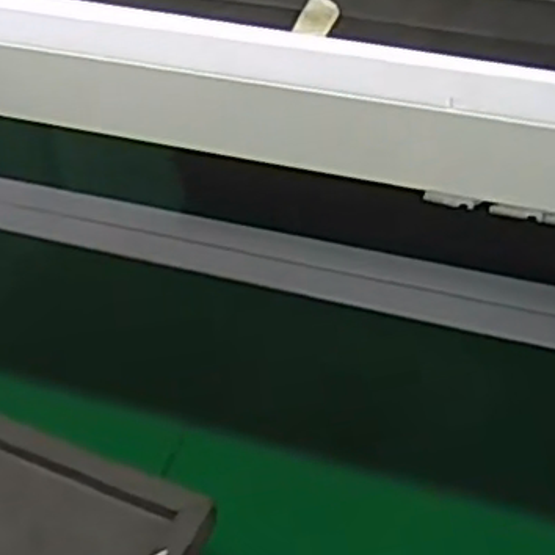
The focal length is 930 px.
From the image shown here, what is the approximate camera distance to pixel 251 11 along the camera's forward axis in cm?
34.5

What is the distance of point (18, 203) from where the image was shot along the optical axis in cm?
107.6

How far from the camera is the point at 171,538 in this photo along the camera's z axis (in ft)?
1.897

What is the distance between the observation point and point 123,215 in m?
1.045

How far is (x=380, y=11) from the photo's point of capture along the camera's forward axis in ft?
1.064

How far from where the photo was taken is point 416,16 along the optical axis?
0.321 meters

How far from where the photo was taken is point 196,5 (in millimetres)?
353

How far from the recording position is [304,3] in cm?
33.3

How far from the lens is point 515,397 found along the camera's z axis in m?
1.032
